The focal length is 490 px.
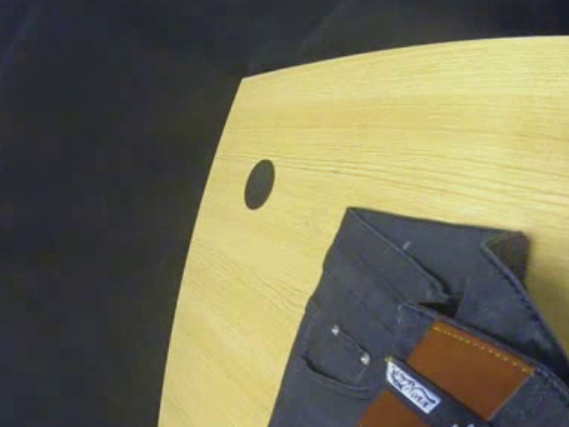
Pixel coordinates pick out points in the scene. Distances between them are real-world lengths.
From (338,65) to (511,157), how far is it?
0.232 metres

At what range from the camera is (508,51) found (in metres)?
0.275

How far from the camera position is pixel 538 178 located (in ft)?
0.760

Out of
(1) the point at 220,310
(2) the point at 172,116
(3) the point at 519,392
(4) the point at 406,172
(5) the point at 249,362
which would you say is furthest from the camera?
(2) the point at 172,116

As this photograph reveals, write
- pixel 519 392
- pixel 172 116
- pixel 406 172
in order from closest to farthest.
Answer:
1. pixel 519 392
2. pixel 406 172
3. pixel 172 116

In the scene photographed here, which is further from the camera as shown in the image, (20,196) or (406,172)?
(20,196)

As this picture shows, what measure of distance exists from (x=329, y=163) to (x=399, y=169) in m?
0.082

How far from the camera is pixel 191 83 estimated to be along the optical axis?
0.558m

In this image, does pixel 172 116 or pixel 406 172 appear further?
pixel 172 116

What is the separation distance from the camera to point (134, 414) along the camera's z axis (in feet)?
1.881

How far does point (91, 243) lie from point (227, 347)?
0.208 m

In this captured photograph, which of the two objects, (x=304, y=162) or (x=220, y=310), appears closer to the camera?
(x=304, y=162)

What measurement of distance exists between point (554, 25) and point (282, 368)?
0.679 meters

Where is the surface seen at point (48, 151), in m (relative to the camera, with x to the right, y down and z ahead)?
(-0.254, -0.085, 0.464)

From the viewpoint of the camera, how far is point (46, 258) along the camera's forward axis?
0.480 m

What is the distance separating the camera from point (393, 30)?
2.098 ft

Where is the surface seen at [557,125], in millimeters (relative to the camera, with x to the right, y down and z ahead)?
(148, -63, 231)

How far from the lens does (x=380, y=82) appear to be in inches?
14.69

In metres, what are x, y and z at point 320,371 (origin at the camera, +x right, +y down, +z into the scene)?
(0.024, 0.126, 0.318)

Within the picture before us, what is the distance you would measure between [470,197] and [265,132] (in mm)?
283

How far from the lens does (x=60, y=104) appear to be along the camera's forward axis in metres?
0.461

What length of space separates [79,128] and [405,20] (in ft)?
1.518

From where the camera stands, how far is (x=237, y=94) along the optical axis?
59.9 centimetres
